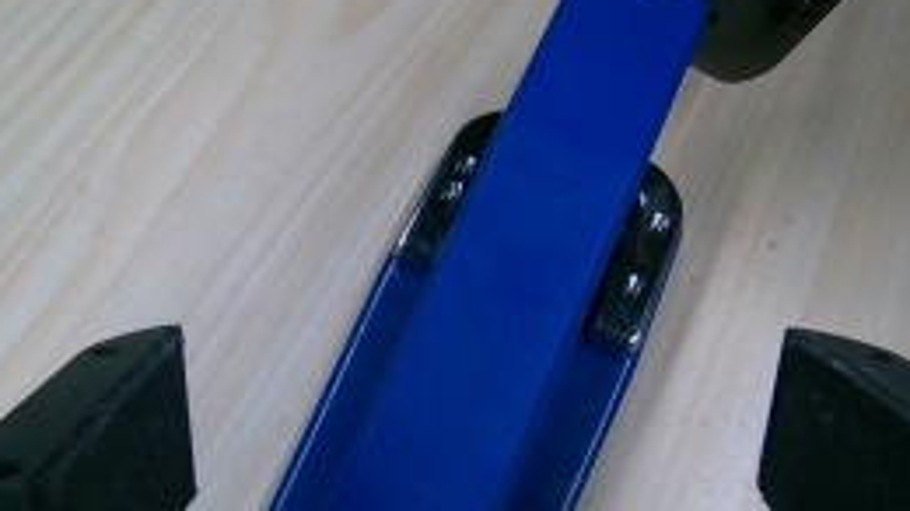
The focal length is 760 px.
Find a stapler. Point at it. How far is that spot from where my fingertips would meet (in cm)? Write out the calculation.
Where the fingertips would meet: at (495, 384), depth: about 11.2 cm
Stapler: at (509, 372), depth: about 11.7 cm
Ahead = object depth - fingertip depth = 11.7 - 11.2 = 0.5 cm
Right of the fingertips: about 0.3 cm
Down from the fingertips: about -0.2 cm
Distance = sqrt(ahead^2 + right^2 + down^2) = sqrt(0.5^2 + 0.3^2 + (-0.2)^2) = 0.6 cm
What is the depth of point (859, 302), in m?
0.177
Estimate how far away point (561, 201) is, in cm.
12.0
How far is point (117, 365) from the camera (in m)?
0.086
